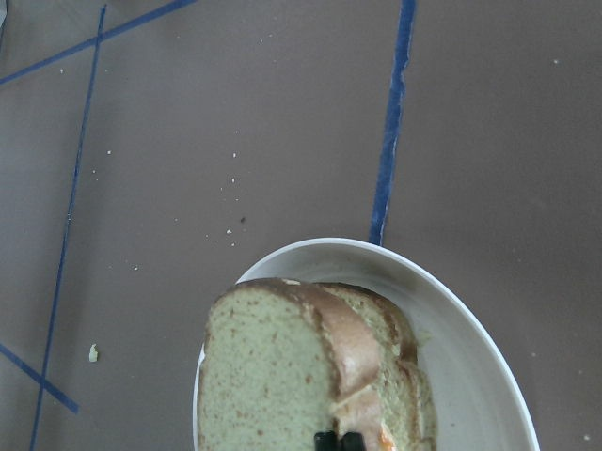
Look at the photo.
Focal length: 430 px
Euclidean point (118,41)–point (490,183) (cm): 43.9
point (242,252) camera distance (cm): 31.0
point (499,162) distance from viewpoint (cm): 20.6
